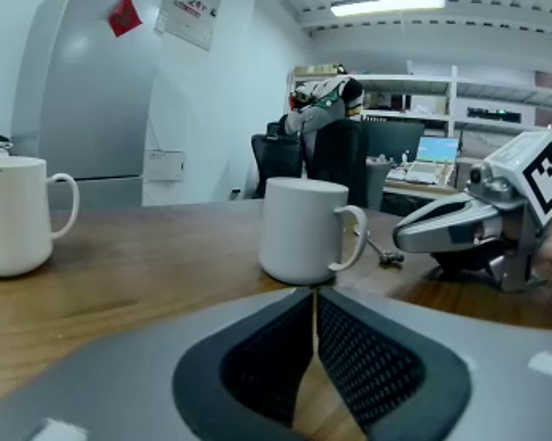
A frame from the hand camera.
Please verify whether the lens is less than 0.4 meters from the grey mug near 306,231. Yep
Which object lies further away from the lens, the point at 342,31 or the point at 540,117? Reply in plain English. The point at 342,31 is the more distant one.
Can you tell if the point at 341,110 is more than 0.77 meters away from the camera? Yep
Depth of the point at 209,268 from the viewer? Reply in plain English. 0.26 meters from the camera.
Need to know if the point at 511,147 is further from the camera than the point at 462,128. Nope
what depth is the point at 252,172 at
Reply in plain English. The depth is 2.37 meters.
